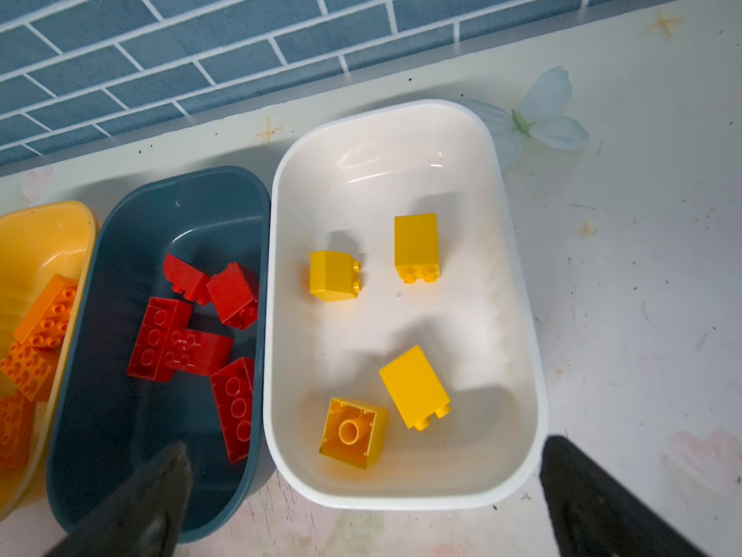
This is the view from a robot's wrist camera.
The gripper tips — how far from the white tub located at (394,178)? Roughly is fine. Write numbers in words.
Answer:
twenty-six centimetres
